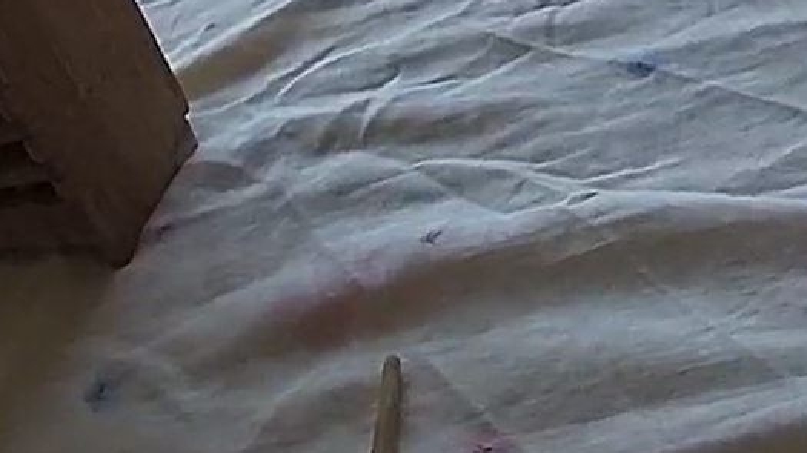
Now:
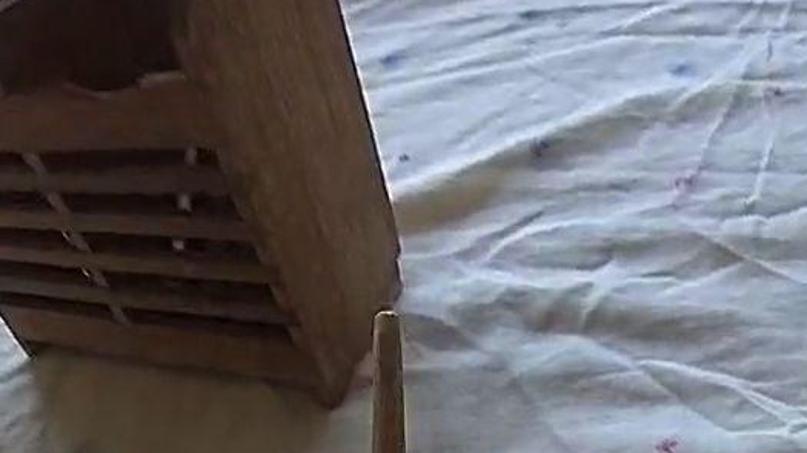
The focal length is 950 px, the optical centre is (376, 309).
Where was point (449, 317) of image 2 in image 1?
[234, 158]
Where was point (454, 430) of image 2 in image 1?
[228, 262]
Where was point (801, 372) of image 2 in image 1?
[590, 144]
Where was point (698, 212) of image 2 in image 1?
[489, 14]
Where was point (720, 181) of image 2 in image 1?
out of view
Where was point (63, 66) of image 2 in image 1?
out of view
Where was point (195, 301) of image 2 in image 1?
out of view
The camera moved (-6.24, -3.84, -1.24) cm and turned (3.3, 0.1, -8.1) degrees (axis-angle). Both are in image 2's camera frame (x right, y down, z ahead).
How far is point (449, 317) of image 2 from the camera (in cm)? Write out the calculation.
Same point in image 1: (234, 158)
Lens distortion: small
Corrected for the turn = (234, 158) rotated by (-3.3, -0.1, 8.1) degrees = (252, 195)
Shift in x = 252 - 449 = -197 px
Pixels from centre = 252 - 376 = -124 px
Depth = (focal length * move right - pixels from centre * move ahead) / shift = (950 * (-6.24) - (-124) * (-1.24)) / (-197) = (-5928 - 153.76) / (-197) = -6081.76 / (-197) = 30.9 cm
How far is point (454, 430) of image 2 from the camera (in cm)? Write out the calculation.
Same point in image 1: (228, 262)
Lens distortion: small
Corrected for the turn = (228, 262) rotated by (-3.3, -0.1, 8.1) degrees = (231, 296)
Shift in x = 231 - 454 = -223 px
Pixels from centre = 231 - 376 = -145 px
Depth = (focal length * move right - pixels from centre * move ahead) / shift = (950 * (-6.24) - (-145) * (-1.24)) / (-223) = (-5928 - 179.8) / (-223) = -6107.8 / (-223) = 27.4 cm
